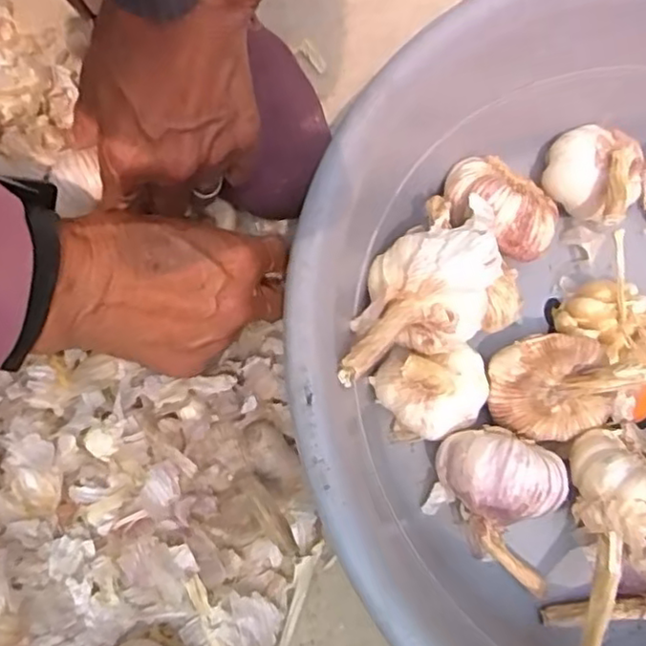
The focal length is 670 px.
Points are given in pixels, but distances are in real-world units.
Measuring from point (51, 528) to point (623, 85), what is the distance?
400mm

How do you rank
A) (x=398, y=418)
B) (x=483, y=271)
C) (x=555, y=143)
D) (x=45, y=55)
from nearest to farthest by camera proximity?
(x=483, y=271) → (x=398, y=418) → (x=555, y=143) → (x=45, y=55)

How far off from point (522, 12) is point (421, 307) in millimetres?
151

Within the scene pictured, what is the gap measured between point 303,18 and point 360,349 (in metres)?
0.281

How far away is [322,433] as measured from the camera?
0.253 metres

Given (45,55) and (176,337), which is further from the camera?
(45,55)

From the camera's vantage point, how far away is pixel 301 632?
1.128 ft

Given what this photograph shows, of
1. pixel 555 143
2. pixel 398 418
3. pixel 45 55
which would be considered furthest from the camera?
pixel 45 55

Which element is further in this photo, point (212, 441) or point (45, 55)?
point (45, 55)

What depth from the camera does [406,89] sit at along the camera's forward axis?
306 mm

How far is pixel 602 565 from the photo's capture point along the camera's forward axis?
1.062ft

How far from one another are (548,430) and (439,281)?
0.108 metres

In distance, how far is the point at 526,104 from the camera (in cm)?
38.2

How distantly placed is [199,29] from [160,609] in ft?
0.912

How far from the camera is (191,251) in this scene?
1.032 feet

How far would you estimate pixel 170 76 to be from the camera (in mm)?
296

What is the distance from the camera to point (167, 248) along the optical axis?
30.9 cm

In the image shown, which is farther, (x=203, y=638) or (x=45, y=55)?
(x=45, y=55)

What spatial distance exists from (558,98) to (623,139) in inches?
1.76

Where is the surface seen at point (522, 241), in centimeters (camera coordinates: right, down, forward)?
(10.8, -4.4, 36.2)

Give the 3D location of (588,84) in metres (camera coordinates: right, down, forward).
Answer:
(0.152, -0.137, 0.383)

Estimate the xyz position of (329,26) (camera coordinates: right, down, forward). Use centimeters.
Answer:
(0.4, -20.3, 45.6)

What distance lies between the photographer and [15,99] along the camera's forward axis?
41.5 cm
